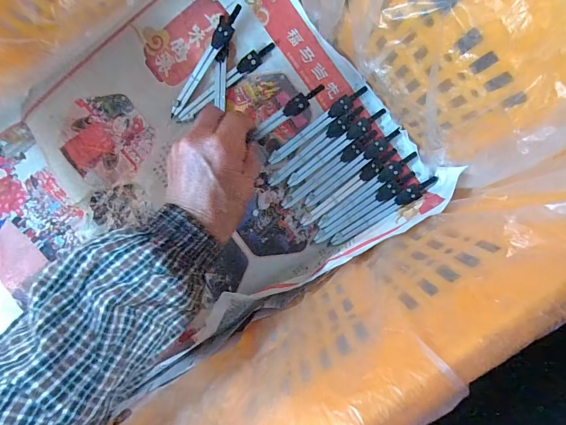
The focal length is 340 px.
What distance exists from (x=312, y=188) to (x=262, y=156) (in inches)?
2.28

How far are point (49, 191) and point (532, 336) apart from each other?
1.272ft

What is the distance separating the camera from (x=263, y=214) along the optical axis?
0.340m

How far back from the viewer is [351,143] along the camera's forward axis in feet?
1.057

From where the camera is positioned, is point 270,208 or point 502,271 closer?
point 502,271

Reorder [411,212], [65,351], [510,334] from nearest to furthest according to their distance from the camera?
[510,334]
[65,351]
[411,212]

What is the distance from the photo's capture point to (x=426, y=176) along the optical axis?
317 mm

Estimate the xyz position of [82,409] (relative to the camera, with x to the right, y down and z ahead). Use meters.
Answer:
(-0.116, 0.114, 0.198)

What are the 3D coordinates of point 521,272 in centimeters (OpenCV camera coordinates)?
(10.4, 2.6, 14.9)

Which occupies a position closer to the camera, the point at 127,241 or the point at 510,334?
the point at 510,334

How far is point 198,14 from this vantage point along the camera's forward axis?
1.039 ft

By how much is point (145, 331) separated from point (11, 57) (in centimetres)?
23.2

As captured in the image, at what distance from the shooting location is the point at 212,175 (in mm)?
241

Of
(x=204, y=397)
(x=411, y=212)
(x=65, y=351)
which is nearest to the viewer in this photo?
(x=65, y=351)

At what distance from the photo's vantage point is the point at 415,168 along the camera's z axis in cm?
32.2

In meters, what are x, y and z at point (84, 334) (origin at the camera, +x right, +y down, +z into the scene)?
(-0.124, 0.076, 0.214)

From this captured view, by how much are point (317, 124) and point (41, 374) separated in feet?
0.904

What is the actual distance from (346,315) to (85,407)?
0.164 meters

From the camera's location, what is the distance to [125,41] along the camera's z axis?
316mm

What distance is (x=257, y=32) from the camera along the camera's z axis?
0.321 m

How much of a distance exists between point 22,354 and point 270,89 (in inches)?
10.79

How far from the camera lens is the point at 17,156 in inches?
13.12
